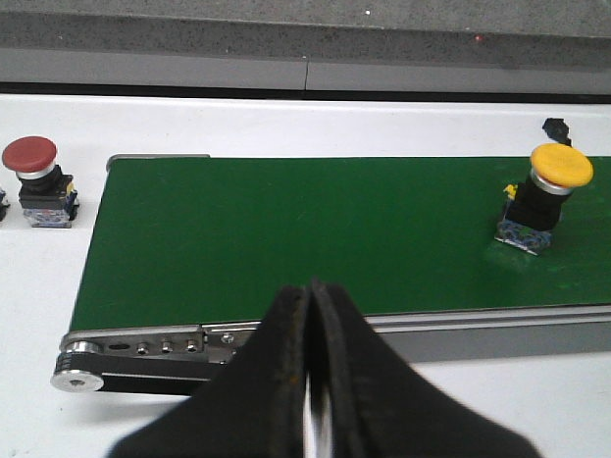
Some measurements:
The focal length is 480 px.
Prompt: Camera-to-pixel (463, 125) range? (Unit: centimeters) Return JSON.
Response: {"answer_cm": 56.4}

Prompt: Tell me whether pixel (53, 184) is closer to the camera than pixel (323, 342). Return JSON.
Response: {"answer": false}

Prompt: Tell me the distance from the viewpoint to pixel (16, 101). (Unit: centimeters) Return JSON.
Response: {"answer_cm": 52.0}

Prompt: How far from the camera would you say pixel (506, 69) is? (Unit: centimeters) Return JSON.
Response: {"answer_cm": 56.2}

Prompt: What's the z-distance of pixel (203, 308) from the camera? (Unit: centimeters) Return JSON.
Response: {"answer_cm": 30.5}

Prompt: In this picture, how far from the camera is pixel (212, 342)? (Unit: centimeters) Return JSON.
Response: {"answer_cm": 30.2}

Prompt: How far apart are pixel (53, 184) and pixel (323, 342) in real space, point to point? (Unit: centimeters) Return JSON.
Response: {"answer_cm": 36.8}

